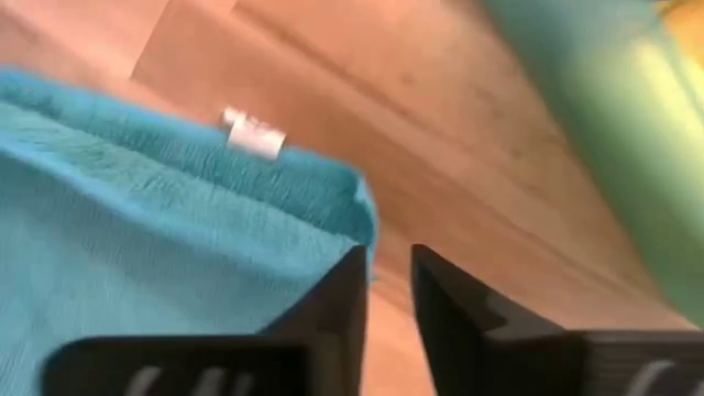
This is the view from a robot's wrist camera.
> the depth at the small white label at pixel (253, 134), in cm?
14.5cm, roughly.
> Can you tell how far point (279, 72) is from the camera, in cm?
Depth: 14.4cm.
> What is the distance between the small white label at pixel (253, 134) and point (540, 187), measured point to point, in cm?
It comes to 12.7cm.
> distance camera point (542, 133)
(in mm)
I'd estimate 155mm.
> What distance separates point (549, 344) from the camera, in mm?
The camera is 41mm from point (549, 344).
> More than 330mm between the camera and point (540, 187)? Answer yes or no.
no
